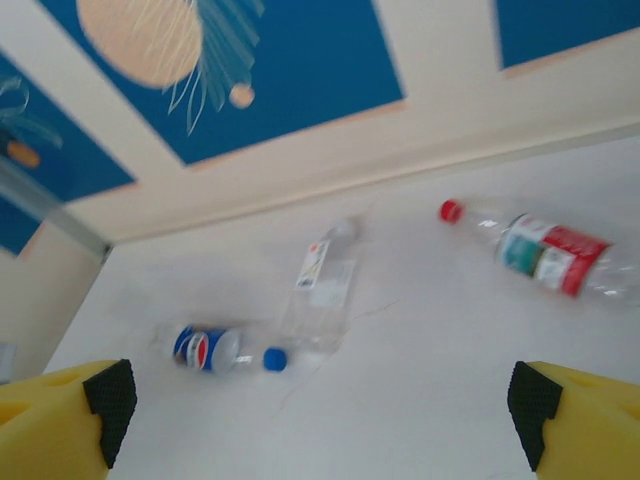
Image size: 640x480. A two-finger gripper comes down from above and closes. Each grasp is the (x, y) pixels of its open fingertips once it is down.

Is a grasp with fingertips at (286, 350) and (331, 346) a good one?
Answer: No

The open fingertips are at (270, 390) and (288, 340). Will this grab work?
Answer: Yes

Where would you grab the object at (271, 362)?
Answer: [[259, 367], [303, 362]]

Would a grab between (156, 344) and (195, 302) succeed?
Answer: No

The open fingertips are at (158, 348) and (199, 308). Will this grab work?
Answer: No

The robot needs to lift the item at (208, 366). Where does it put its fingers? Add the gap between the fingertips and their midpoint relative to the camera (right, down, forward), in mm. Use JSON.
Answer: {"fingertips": [[190, 377], [211, 325]], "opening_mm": 80, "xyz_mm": [-170, 161, 572]}

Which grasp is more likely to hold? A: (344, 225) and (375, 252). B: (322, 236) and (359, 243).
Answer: B

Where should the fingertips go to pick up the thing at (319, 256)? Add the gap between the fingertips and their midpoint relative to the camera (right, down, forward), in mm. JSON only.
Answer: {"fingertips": [[320, 240], [345, 271]], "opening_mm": 82, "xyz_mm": [21, 22, 582]}

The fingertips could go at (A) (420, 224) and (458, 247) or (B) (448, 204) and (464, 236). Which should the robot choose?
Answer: B

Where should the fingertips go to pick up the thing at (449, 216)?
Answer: [[438, 234], [468, 207]]

